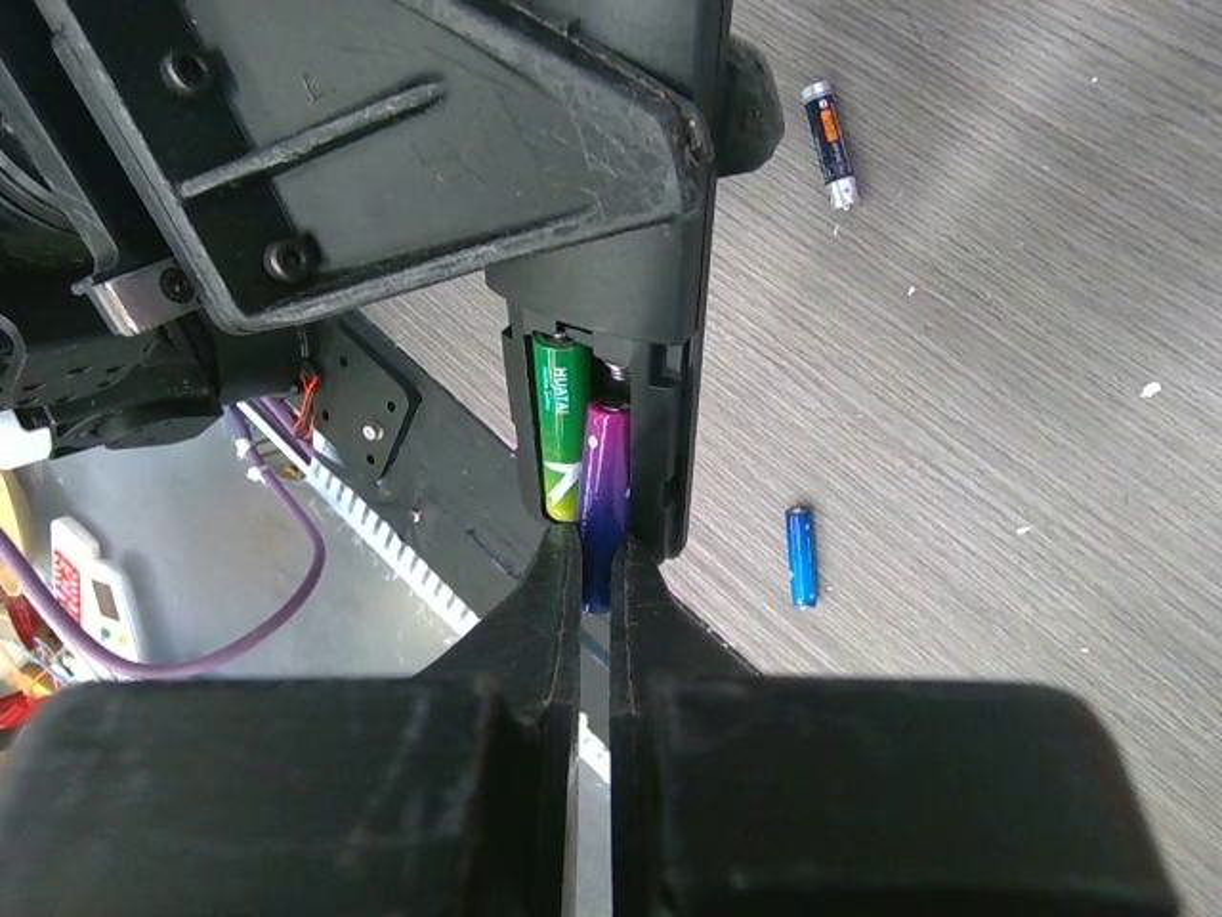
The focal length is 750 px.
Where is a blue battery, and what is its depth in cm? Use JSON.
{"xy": [799, 520], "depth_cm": 30.1}
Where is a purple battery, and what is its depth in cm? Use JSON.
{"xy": [608, 421], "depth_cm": 13.3}
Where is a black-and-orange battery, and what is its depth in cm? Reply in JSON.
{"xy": [816, 96], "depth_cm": 25.0}
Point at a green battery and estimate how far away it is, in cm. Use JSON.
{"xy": [562, 362], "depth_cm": 12.8}
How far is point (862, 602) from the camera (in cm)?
30.5
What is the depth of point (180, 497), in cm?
56.0
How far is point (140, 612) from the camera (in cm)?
64.5
